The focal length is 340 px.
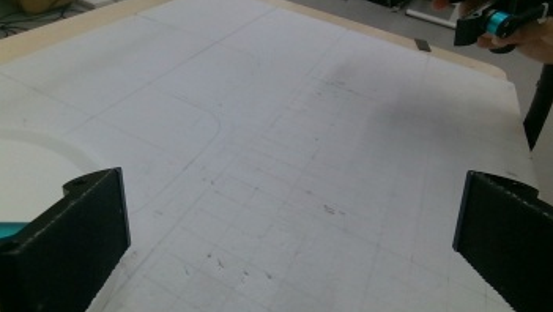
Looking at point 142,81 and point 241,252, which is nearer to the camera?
point 241,252

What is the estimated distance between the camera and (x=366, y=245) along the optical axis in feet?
0.779

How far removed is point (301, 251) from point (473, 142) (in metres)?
0.248

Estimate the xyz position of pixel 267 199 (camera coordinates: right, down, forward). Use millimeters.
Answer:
(-7, 32, 252)

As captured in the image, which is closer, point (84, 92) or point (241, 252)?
point (241, 252)

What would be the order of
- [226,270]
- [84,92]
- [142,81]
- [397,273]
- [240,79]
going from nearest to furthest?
[226,270]
[397,273]
[84,92]
[142,81]
[240,79]

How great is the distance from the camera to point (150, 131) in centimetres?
28.4

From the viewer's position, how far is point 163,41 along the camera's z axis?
0.412 m

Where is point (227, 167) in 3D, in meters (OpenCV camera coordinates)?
(-0.039, 0.009, 0.268)

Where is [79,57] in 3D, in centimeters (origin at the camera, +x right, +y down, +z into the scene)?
(-20.9, -10.4, 35.2)

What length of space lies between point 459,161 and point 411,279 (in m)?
0.160

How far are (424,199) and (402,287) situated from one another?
92 mm

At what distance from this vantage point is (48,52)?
0.347m

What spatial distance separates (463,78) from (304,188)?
1.161 feet

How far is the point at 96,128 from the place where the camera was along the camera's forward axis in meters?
0.274

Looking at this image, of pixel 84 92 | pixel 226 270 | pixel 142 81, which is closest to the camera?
pixel 226 270

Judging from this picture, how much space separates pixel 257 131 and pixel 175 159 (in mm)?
82

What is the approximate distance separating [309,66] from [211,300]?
1.046 ft

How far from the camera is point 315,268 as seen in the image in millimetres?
216

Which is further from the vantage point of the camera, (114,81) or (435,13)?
(435,13)

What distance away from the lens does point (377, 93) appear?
408 millimetres

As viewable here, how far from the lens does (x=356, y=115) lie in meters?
0.363

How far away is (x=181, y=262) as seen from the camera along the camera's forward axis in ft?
0.658
